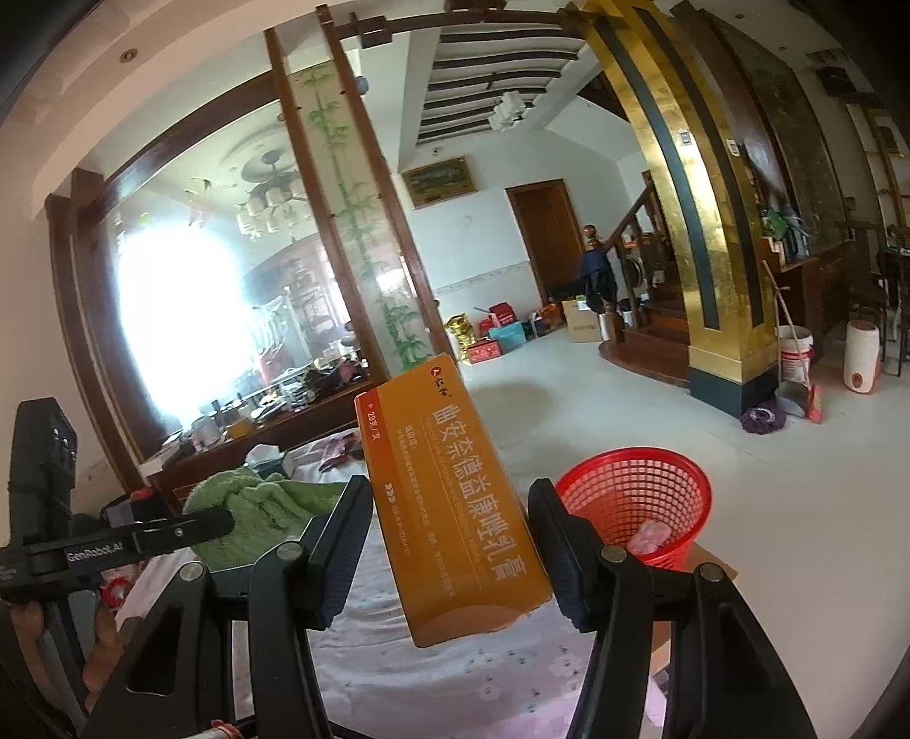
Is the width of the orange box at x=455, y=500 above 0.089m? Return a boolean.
False
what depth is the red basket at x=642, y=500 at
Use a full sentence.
Judging by eye, the red basket at x=642, y=500 is 0.432m from the camera.
